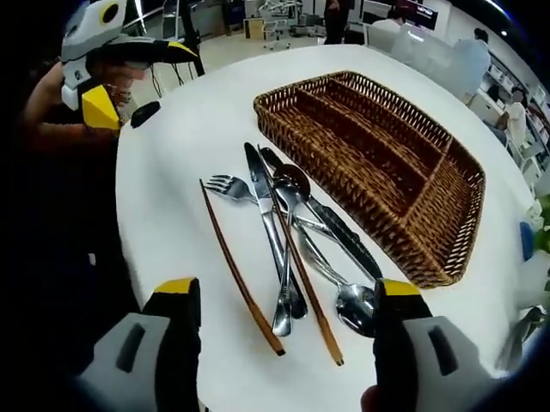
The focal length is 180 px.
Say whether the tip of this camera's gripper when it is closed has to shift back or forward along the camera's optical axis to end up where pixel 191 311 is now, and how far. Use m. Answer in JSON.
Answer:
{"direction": "back", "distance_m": 0.057}

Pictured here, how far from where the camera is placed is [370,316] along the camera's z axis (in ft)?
0.41

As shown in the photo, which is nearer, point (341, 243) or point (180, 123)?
point (341, 243)

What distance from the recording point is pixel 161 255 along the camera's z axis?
18.0cm

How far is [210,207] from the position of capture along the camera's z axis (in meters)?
0.21

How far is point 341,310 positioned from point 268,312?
0.07 meters

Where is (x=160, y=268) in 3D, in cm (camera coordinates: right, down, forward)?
(-15.1, 8.3, 17.2)

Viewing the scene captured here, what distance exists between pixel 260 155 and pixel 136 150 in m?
0.29

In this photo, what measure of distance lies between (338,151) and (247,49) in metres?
4.25

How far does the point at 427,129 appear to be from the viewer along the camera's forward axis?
0.24 metres

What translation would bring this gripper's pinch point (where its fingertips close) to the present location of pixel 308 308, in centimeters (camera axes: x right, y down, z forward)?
(1.2, 5.0, 2.5)

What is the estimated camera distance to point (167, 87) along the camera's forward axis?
224.9 cm

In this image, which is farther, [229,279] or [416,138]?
[416,138]

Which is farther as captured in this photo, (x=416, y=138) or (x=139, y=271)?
(x=416, y=138)

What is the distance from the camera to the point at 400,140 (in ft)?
0.81

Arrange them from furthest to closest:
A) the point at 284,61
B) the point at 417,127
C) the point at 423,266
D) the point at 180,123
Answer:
the point at 284,61, the point at 180,123, the point at 417,127, the point at 423,266

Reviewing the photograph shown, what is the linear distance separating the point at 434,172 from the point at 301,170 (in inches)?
6.97

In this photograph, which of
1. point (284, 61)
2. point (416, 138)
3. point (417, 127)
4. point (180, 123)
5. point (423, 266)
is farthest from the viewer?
point (284, 61)

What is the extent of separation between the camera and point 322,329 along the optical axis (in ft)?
0.46

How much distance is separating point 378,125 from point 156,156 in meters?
0.40

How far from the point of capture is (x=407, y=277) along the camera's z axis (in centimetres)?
15.6

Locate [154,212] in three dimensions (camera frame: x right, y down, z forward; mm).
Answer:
(-185, 17, 209)

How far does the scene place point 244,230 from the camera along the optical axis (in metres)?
0.20

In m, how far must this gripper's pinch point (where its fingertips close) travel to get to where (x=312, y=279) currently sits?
0.05

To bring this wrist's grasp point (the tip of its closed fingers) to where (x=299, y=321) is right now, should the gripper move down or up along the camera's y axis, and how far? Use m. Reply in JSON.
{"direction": "down", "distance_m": 0.062}

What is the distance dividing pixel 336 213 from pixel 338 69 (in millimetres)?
473

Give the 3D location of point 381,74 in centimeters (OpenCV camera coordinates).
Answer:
(32.1, -41.9, 43.1)
